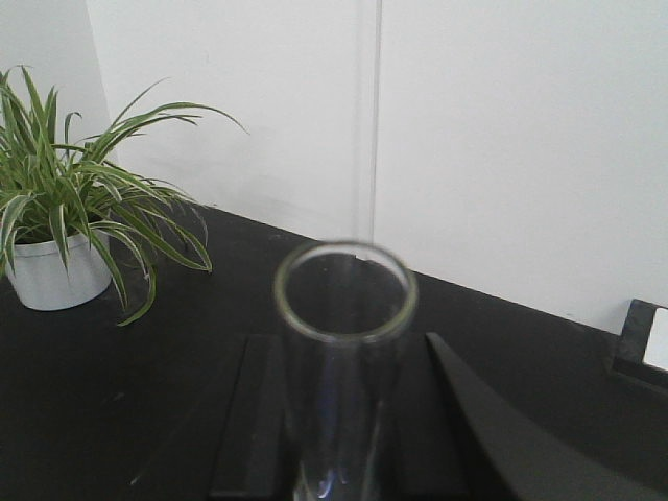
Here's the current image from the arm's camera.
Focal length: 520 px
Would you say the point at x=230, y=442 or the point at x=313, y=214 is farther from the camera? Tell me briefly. The more distant is the point at x=313, y=214.
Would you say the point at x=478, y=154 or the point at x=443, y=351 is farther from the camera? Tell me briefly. The more distant is the point at x=478, y=154.
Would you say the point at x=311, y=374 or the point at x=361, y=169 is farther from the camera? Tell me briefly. The more distant is the point at x=361, y=169.
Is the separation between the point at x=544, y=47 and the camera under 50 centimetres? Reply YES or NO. NO
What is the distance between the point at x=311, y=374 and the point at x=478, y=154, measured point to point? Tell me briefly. They're about 74.3 centimetres apart.
